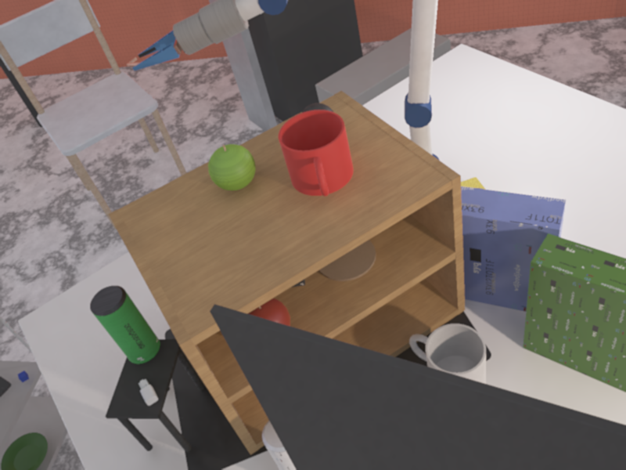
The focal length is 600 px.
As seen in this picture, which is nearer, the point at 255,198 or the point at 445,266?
the point at 255,198

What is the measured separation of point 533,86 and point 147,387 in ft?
3.586

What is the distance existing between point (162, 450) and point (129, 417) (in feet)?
0.434

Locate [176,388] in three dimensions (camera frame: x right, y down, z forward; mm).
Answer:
(-236, 265, 1036)

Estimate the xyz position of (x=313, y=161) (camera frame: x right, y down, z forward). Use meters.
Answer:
(0.001, -0.097, 0.794)

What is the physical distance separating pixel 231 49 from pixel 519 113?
1.735 m

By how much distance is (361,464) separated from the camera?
2.064 ft

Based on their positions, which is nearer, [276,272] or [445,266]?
[276,272]

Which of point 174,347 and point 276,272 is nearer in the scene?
point 276,272

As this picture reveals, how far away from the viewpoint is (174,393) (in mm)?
1030

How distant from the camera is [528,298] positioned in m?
0.863

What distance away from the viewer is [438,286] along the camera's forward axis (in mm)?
1036

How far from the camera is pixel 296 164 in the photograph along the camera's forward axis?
0.808 meters

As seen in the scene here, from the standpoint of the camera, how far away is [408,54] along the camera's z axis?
8.370 ft

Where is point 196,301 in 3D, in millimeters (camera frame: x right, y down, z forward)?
(-145, 83, 751)

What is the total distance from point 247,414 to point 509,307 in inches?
18.44

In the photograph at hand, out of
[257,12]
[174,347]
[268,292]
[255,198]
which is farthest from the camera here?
[257,12]

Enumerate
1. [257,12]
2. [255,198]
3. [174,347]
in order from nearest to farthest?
[255,198] < [174,347] < [257,12]

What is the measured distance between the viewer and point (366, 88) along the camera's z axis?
2437 mm

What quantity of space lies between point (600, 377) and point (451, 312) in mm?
243

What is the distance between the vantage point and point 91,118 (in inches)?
99.43

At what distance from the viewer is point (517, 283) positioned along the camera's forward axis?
95.8 centimetres

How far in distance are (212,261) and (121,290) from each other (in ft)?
0.498
